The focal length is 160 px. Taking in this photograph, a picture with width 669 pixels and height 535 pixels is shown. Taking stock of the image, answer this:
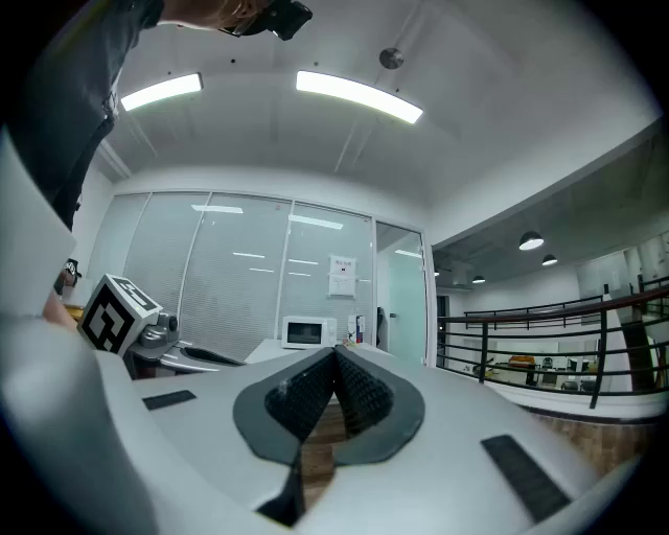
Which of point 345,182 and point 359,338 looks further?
point 345,182

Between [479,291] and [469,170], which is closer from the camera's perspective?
[469,170]

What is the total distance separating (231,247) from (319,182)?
1.400m

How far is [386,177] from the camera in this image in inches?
93.36

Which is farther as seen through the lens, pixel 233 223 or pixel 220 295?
pixel 233 223

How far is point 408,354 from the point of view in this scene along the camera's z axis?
213.3 cm

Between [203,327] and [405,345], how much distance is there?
2.682 metres

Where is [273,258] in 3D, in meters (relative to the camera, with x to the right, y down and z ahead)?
(-0.666, -0.119, 1.646)

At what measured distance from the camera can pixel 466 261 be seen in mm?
4383

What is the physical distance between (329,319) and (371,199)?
5.930 ft

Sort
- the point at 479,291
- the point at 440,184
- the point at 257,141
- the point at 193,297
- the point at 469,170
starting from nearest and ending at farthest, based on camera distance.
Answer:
the point at 193,297
the point at 469,170
the point at 257,141
the point at 440,184
the point at 479,291

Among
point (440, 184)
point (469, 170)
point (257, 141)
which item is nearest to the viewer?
point (469, 170)

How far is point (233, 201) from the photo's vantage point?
5.498 ft

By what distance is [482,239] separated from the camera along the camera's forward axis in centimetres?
341.8

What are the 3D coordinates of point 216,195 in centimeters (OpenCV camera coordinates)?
(-149.5, -93.4, 163.4)

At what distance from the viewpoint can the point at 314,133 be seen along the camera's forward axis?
1.911m

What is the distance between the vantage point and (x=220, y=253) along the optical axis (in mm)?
1514

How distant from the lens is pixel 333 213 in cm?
195.9

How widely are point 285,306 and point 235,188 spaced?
1.609 meters

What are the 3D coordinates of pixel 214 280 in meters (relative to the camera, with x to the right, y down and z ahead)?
(-1.268, 0.115, 1.443)

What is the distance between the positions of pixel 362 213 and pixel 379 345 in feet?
6.959

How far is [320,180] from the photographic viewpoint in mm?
2031

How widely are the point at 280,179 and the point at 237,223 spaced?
2.668 feet
